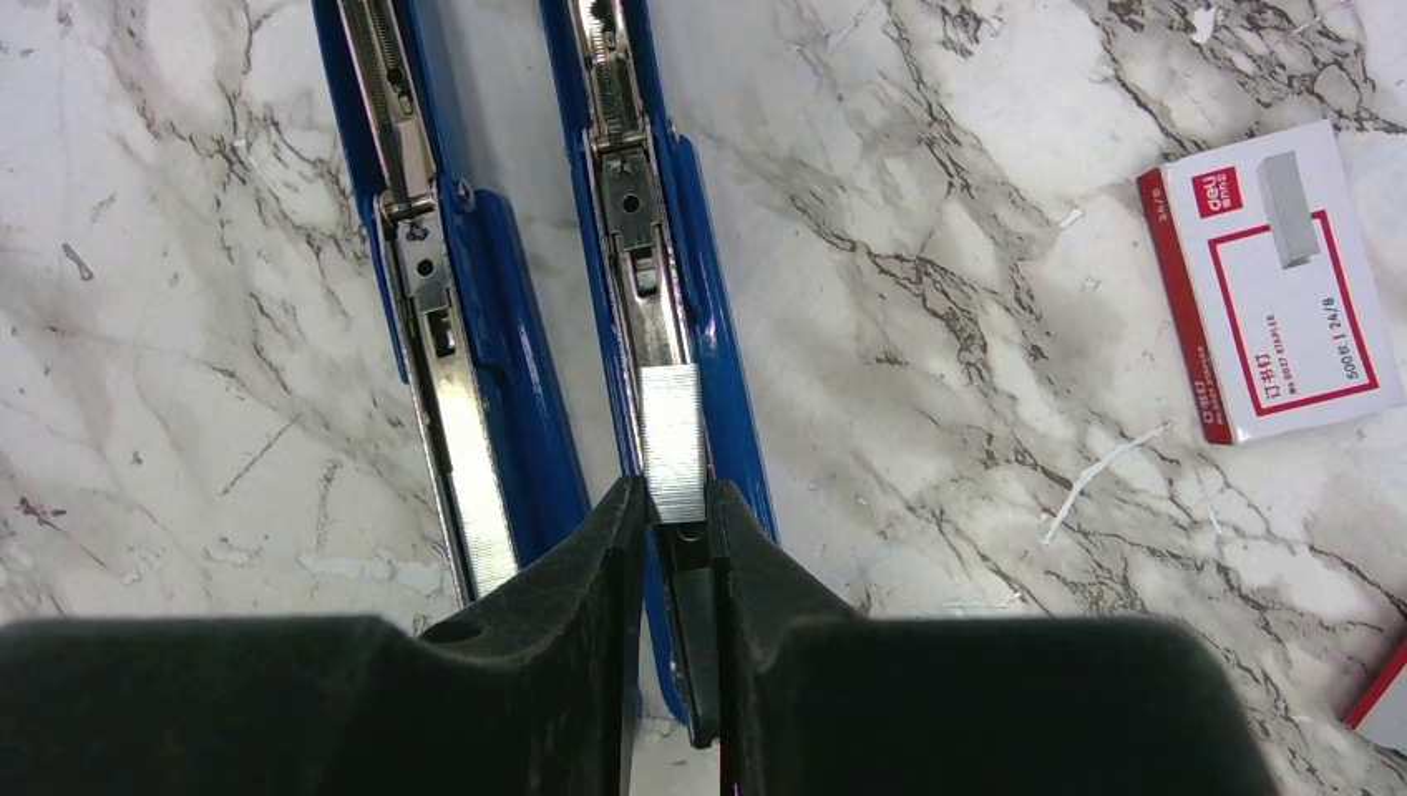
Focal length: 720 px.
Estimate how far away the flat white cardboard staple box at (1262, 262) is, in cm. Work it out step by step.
Real size ≈ 6.8 cm
Endpoints: (1232, 145), (1307, 429)
Size in the image = √((1307 - 1232)² + (429 - 145)²) = 294 px
Distance from the camera = focal length × real size / size in the image = 720 × 6.8 / 294 = 16.7 cm
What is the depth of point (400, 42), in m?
0.166
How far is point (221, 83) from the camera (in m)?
0.196
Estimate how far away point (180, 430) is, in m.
0.197
